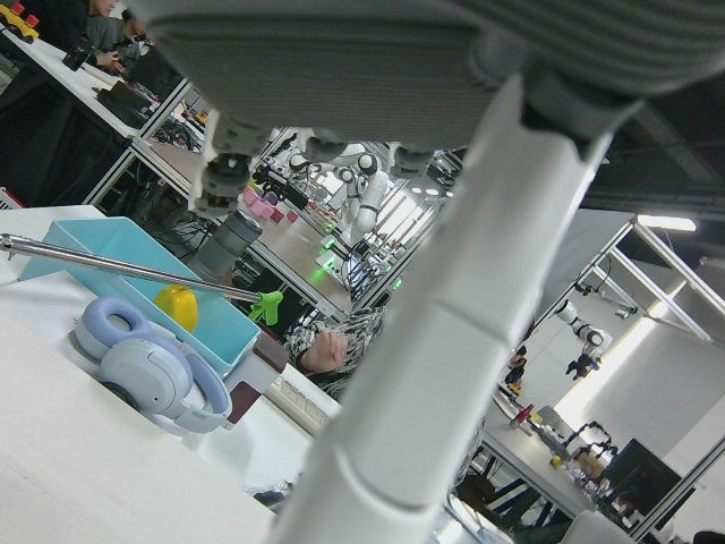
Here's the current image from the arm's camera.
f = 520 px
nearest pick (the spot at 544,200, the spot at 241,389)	The spot at 544,200
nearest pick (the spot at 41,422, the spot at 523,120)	The spot at 523,120
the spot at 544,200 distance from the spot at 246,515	549 mm
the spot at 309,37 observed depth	84 mm
